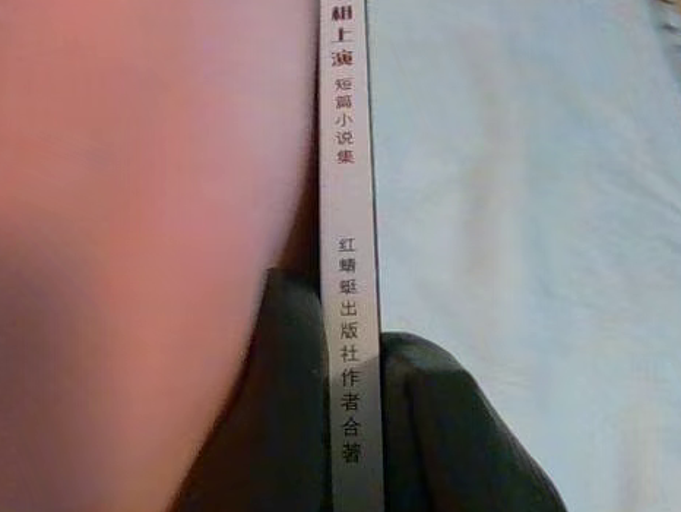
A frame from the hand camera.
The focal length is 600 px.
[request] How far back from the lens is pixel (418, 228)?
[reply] 11.6 inches
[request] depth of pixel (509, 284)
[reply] 12.8 inches
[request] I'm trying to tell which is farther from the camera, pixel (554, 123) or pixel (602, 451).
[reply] pixel (554, 123)
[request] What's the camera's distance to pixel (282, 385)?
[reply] 2.6 inches
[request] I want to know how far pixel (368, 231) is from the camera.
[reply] 3.6 inches
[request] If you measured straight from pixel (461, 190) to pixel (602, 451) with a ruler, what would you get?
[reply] 6.2 inches
